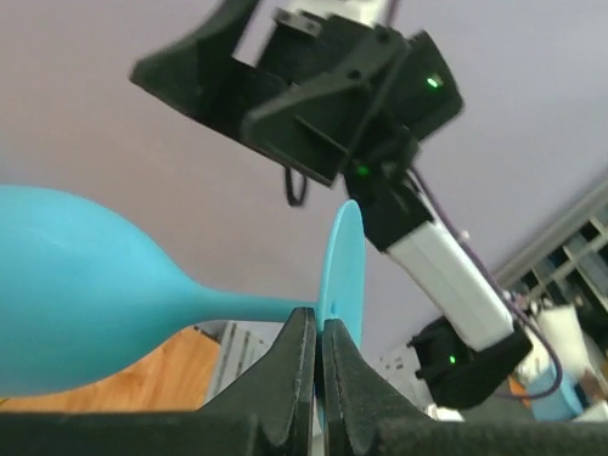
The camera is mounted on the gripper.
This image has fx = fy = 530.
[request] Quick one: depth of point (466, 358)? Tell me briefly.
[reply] It's roughly 21.9 inches from the lens.
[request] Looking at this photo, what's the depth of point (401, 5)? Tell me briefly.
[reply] 27.1 inches, roughly.
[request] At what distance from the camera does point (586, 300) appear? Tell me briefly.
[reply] Approximately 180.0 inches.
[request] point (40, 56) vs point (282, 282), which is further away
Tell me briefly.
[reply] Point (282, 282).
